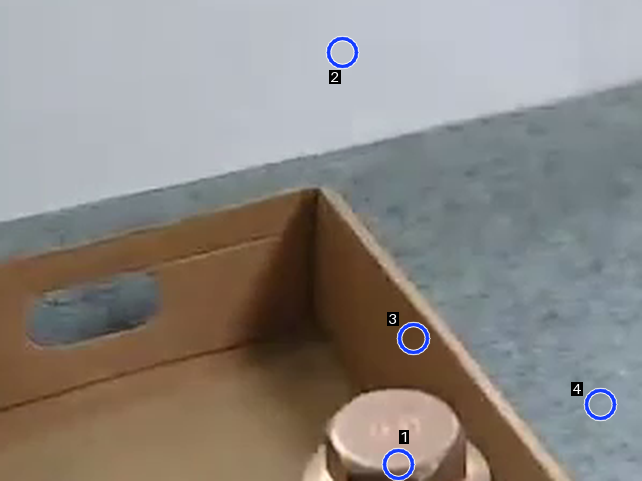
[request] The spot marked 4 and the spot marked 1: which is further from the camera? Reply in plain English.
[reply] That would be the spot marked 4.
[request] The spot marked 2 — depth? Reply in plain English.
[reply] About 496 mm.
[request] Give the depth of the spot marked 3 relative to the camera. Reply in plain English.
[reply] Roughly 325 mm.
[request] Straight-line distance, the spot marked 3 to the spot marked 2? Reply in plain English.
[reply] Somewhere around 212 mm.
